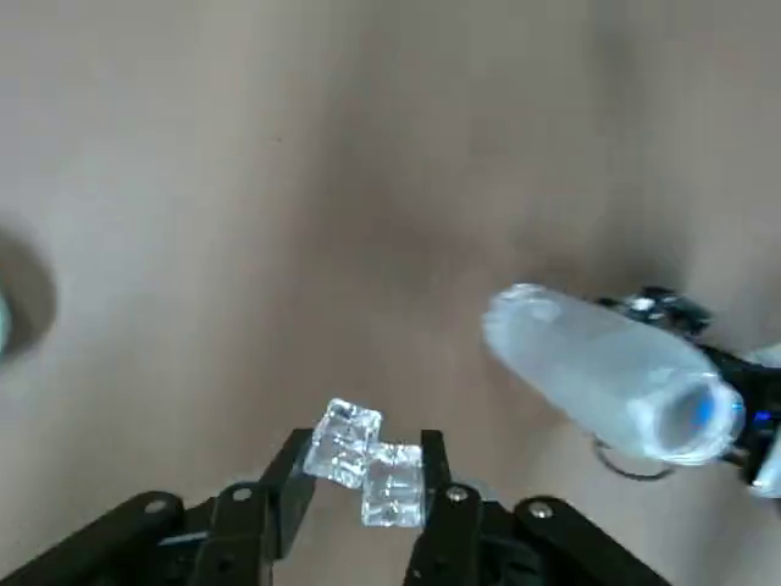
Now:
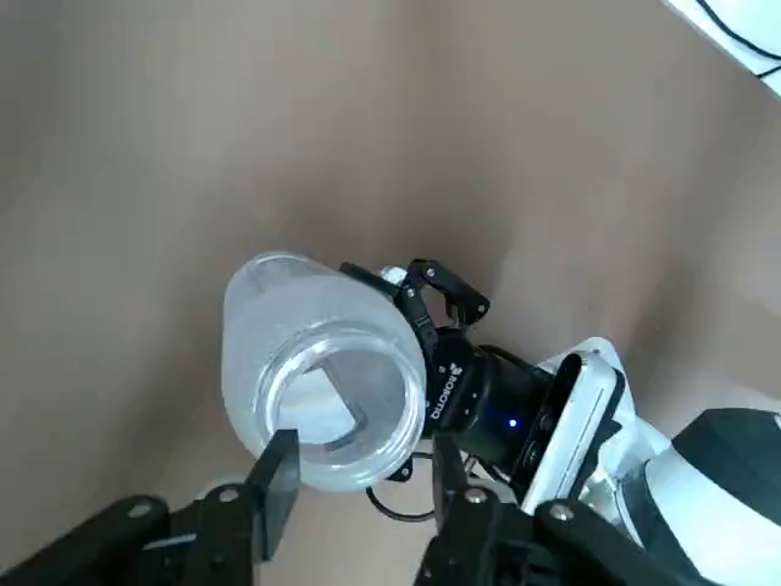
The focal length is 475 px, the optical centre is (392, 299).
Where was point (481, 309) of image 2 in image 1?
[704, 321]
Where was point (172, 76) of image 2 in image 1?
[443, 166]
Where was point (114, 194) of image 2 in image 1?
[408, 258]
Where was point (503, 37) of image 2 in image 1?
[687, 82]
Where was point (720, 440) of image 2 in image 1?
out of view
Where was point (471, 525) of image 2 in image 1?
on the gripper
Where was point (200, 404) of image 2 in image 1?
[468, 402]
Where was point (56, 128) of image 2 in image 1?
[372, 218]
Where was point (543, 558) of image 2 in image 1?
on the gripper
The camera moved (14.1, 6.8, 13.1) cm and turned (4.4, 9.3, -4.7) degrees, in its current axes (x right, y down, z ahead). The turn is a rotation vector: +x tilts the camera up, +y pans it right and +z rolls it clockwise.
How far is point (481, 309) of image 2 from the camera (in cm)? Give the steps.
Same point in image 1: (704, 321)
Lens distortion: small
Corrected for the turn = (704, 321) rotated by (-4.4, -9.3, 4.7) degrees = (602, 375)
Parallax in x = 602 - 481 = 121 px
Pixels from centre = 602 - 392 = 210 px
Depth = (focal length · move right - pixels from centre · move ahead) / parallax = (475 · 14.1 - 210 · 13.1) / 121 = (6697.5 - 2751) / 121 = 3946.5 / 121 = 32.6 cm
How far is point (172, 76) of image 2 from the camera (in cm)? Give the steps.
Same point in image 1: (443, 166)
Lens distortion: small
Corrected for the turn = (443, 166) rotated by (-4.4, -9.3, 4.7) degrees = (375, 207)
Parallax in x = 375 - 172 = 203 px
Pixels from centre = 375 - 392 = -17 px
Depth = (focal length · move right - pixels from centre · move ahead) / parallax = (475 · 14.1 - (-17) · 13.1) / 203 = (6697.5 - (-222.7)) / 203 = 6920.2 / 203 = 34.1 cm
